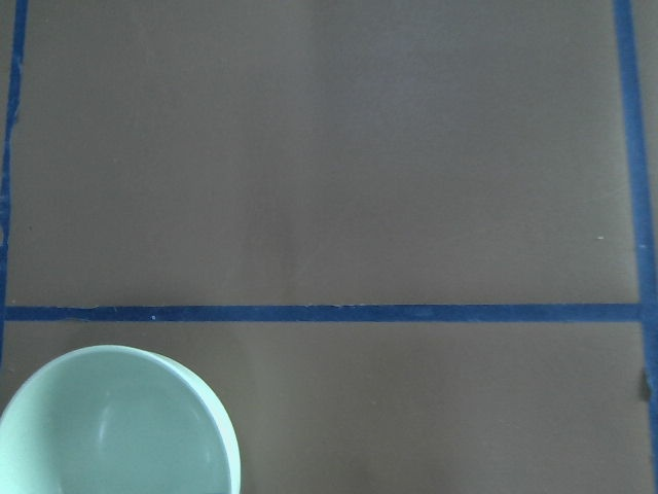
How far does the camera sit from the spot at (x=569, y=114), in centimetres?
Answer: 27.7 centimetres
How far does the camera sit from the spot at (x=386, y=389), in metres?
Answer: 0.277 metres
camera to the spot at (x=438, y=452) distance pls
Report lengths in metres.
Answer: 0.269 metres
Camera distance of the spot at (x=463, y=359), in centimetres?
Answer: 27.2 centimetres
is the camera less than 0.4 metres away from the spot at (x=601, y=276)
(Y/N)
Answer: Y
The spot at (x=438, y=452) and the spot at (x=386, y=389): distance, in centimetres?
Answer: 4.5 centimetres
